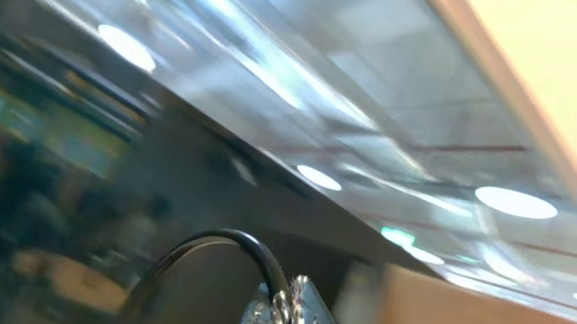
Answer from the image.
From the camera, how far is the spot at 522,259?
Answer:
The depth is 94.2 inches.
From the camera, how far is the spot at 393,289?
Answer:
The depth is 26.3 inches.
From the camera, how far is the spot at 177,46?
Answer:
The depth is 88.8 inches.
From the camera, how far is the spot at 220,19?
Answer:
The depth is 76.7 inches.
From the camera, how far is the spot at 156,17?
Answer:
The depth is 82.7 inches.
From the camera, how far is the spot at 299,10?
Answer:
The depth is 66.9 inches.
